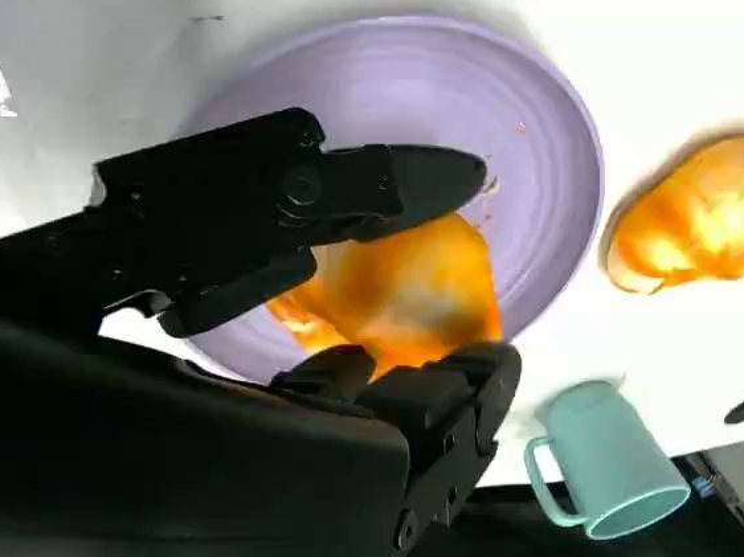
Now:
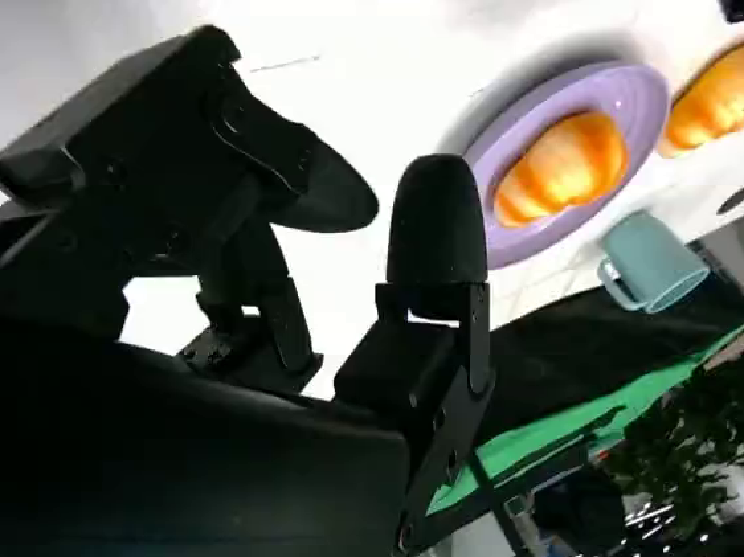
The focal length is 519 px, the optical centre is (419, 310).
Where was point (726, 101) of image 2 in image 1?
[711, 205]
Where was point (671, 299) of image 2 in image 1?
[632, 525]
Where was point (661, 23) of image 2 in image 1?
[590, 33]
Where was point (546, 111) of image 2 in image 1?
[372, 122]
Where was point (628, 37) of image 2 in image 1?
[528, 35]
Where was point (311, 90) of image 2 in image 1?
out of view
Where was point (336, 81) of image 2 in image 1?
out of view
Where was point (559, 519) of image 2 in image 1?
out of view
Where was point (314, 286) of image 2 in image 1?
out of view
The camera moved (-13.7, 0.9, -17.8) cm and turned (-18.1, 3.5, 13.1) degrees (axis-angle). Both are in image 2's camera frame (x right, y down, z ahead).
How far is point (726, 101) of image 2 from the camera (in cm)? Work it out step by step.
Match in image 1: (711, 205)
Lens distortion: small
With the camera's turn undone = (711, 205) rotated by (18.1, -3.5, -13.1) degrees = (655, -47)
Shift in y = -47 - 101 = -148 px
Pixels from centre = -47 - 310 = -357 px
Depth = (focal length × move down - pixels from centre × move ahead) / shift = (519 × 0.9 - (-357) × (-17.8)) / (-148) = (467.1 - 6354.6) / (-148) = -5887.5 / (-148) = 39.8 cm
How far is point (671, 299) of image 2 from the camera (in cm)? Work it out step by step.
Match in image 1: (632, 525)
Lens distortion: small
With the camera's turn undone = (632, 525) rotated by (18.1, -3.5, -13.1) degrees = (606, 304)
Shift in x = 606 - 671 = -65 px
Pixels from centre = 606 - 419 = 187 px
Depth = (focal length × move right - pixels from centre × move ahead) / shift = (519 × (-13.7) - 187 × (-17.8)) / (-65) = (-7110.3 - (-3328.6)) / (-65) = -3781.7 / (-65) = 58.2 cm
